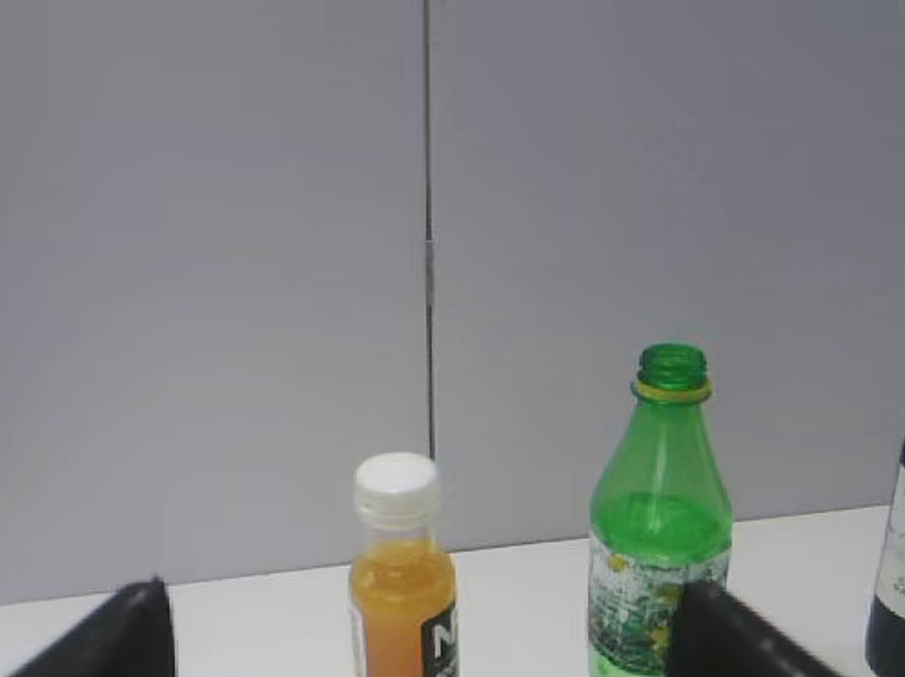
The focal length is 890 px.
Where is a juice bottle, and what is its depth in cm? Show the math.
Location: (403, 577)
Opposite edges: (353, 636), (455, 631)
Span in the image = √((455 − 353)² + (636 − 631)²) = 102 px
Actual span ≈ 4.5 cm
Depth = focal length × actual span / span in the image = 890 × 4.5 / 102 = 39.3 cm
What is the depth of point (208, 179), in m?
0.519
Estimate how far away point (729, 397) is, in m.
0.643
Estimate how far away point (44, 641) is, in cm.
55.6
